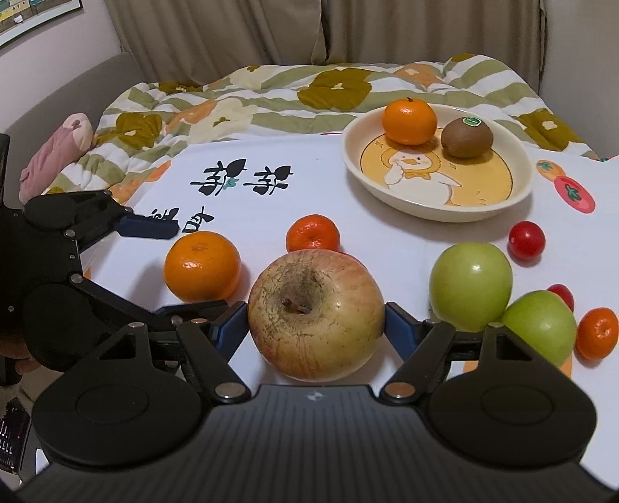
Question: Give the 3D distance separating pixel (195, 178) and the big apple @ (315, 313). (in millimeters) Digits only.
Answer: 283

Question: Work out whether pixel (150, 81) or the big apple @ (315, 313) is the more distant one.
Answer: pixel (150, 81)

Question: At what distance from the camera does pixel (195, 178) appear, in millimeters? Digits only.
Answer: 334

